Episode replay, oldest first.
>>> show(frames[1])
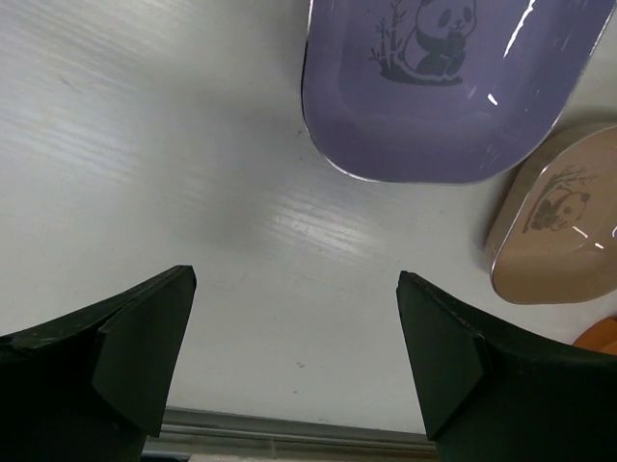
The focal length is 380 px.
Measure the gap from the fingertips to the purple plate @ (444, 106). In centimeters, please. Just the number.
14.3

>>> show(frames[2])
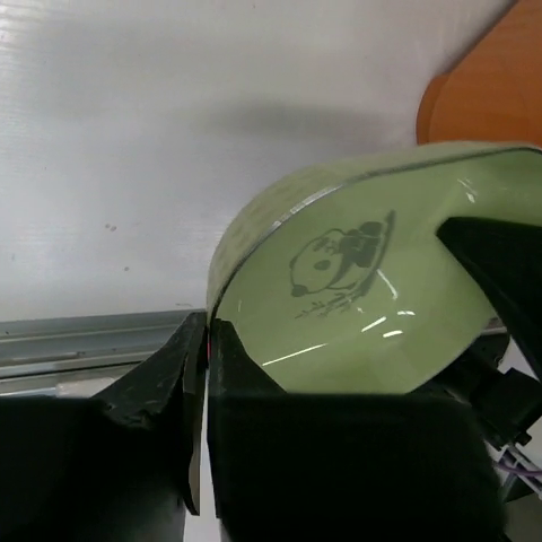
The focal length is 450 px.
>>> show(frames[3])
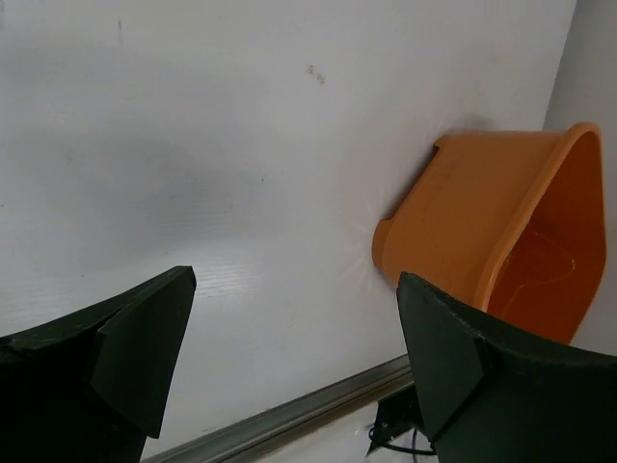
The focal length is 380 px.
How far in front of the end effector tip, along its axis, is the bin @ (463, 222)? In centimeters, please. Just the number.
18.2

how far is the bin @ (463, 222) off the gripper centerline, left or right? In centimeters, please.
16.7 to the right

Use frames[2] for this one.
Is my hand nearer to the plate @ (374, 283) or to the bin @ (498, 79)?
plate

